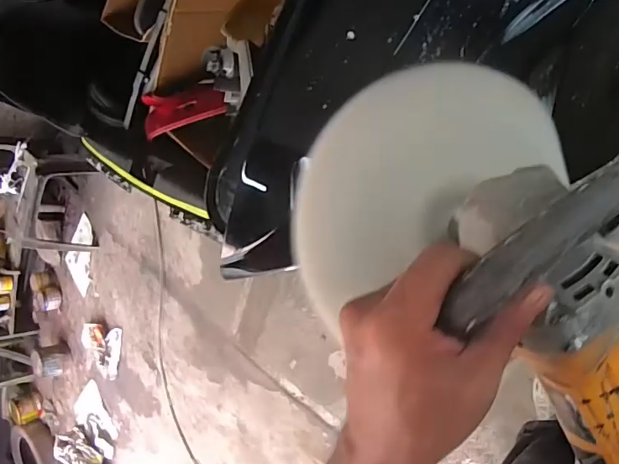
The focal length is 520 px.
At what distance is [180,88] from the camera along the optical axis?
1.13m

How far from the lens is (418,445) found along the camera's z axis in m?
0.23

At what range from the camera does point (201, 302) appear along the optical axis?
2.02m

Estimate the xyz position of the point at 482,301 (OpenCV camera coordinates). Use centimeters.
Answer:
(7.5, 3.0, 21.5)

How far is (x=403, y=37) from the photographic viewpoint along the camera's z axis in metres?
0.37

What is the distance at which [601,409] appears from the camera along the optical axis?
285 millimetres

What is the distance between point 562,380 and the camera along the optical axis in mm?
287

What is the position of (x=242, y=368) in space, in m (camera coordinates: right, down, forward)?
(-0.257, 0.475, 1.842)

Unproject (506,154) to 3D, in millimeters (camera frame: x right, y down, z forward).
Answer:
(145, -63, 374)

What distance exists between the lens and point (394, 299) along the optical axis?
0.22 m

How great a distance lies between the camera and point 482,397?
0.710 feet

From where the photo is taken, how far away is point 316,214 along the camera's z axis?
36.4 cm
